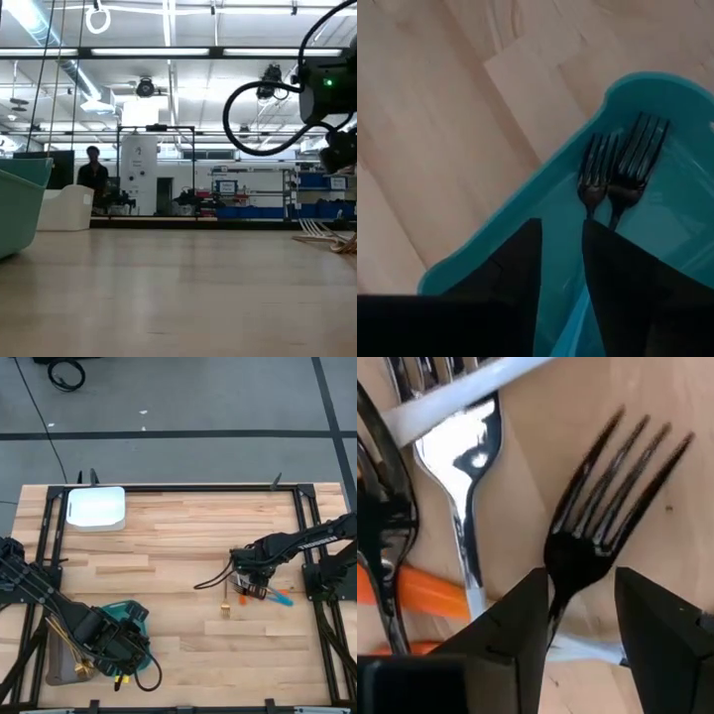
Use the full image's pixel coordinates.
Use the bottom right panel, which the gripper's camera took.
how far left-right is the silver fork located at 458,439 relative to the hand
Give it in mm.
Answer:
Probably 35mm left.
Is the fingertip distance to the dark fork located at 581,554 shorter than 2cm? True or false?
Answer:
true
